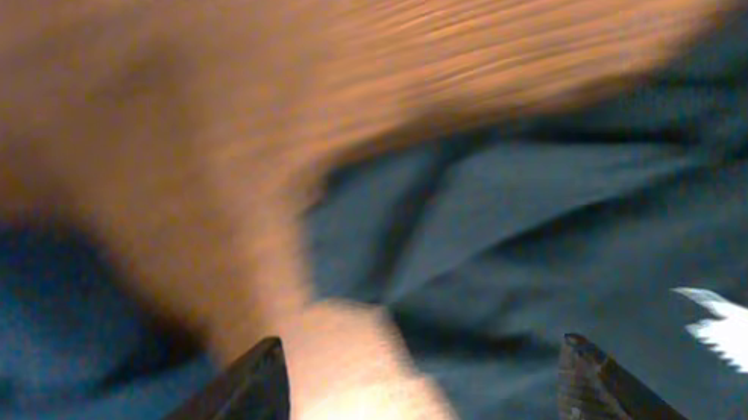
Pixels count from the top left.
(1) Is the navy garment near 524,232 found on the right side of the jaws from the camera's view? True or false?
Solution: True.
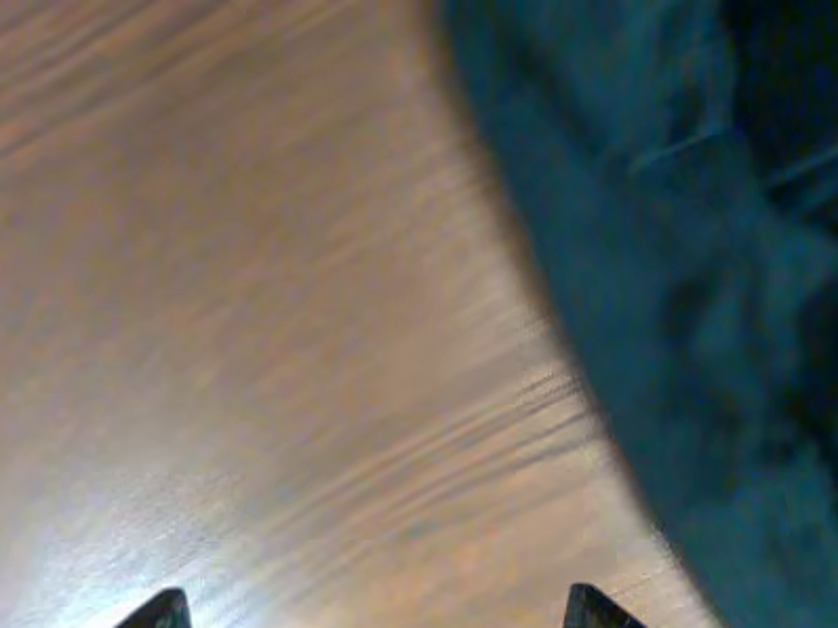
(2) Is the navy garment near 775,157 found on the right side of the jaws from the camera's view? True or false?
Solution: True.
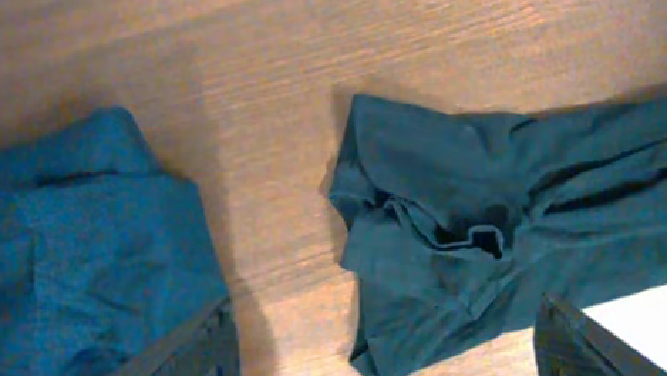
(3) Is the navy garment near 77,271 found on the right side of the jaws from the camera's view? True or false?
Solution: False.
